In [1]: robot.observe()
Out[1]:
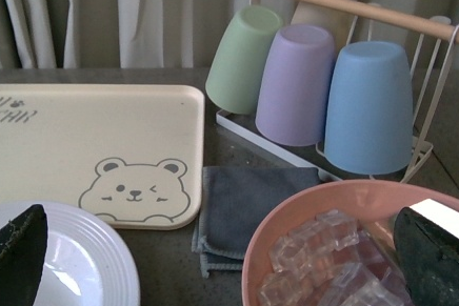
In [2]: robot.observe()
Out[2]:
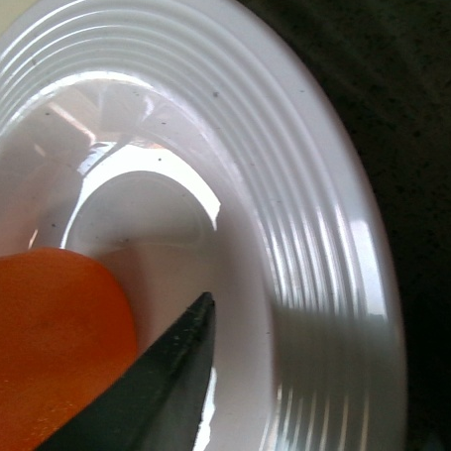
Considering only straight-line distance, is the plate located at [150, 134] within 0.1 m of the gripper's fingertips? Yes.
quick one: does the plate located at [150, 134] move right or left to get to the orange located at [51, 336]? Left.
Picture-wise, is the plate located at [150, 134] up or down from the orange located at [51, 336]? Up.
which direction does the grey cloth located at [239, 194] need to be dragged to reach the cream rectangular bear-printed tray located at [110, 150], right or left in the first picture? Left.
